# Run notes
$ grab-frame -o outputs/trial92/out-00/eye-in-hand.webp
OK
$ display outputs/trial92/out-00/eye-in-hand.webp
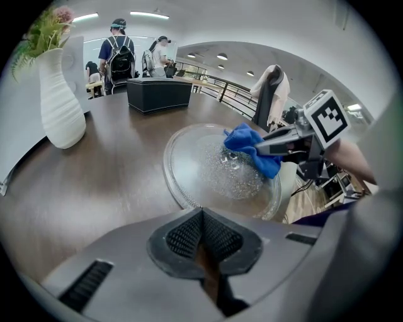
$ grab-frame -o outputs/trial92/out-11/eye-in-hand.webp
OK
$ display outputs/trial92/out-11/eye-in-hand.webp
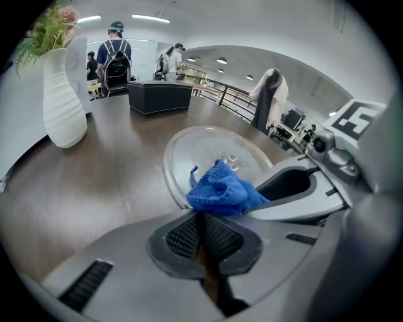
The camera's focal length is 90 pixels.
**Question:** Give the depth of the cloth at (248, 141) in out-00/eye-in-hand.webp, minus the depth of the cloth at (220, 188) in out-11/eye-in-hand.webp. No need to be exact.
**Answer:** 10cm

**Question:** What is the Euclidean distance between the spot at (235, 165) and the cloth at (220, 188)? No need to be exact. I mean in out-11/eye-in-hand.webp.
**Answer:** about 11cm

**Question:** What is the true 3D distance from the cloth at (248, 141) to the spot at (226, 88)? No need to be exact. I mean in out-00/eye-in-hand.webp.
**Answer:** about 295cm

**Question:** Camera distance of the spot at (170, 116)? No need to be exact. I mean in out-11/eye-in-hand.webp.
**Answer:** about 29cm

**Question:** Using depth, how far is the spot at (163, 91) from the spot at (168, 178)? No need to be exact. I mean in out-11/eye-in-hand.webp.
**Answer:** about 27cm

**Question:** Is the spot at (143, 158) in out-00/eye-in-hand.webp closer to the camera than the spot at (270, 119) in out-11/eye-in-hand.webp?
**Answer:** yep

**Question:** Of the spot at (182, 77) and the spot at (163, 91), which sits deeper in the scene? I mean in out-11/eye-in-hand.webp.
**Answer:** the spot at (182, 77)

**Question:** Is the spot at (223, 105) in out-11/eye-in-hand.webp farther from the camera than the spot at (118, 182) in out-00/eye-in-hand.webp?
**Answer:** yep

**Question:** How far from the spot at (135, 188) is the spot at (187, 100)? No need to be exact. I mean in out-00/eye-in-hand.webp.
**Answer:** about 38cm

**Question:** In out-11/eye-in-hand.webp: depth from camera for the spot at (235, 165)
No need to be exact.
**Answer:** about 19cm

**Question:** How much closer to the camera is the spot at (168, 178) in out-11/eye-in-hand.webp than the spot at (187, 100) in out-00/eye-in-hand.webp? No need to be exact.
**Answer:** 22cm

